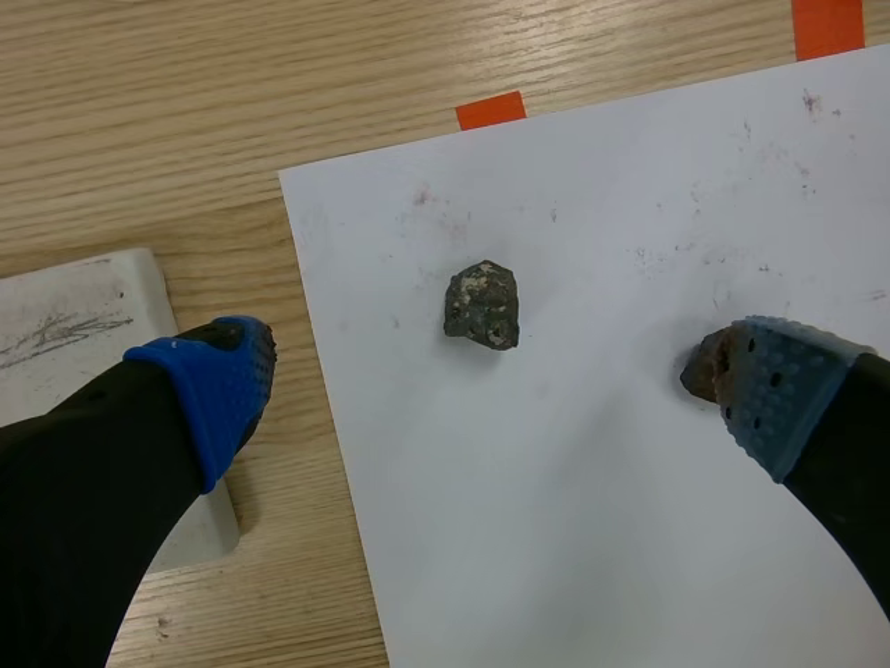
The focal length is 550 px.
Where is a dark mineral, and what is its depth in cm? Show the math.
Location: (480, 298)
Edges: (480, 343), (485, 261)
Size in pixels = sqrt((485 - 480)^2 + (343 - 261)^2) = 82 px
Actual size: about 2.4 cm
Depth = focal length * actual size / size in pixels = 550 * 2.4 / 82 = 16.1 cm
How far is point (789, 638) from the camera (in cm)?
18.6
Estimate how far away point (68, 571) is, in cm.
6.4
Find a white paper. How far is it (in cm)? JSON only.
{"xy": [561, 515], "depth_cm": 18.2}
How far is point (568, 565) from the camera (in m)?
0.184
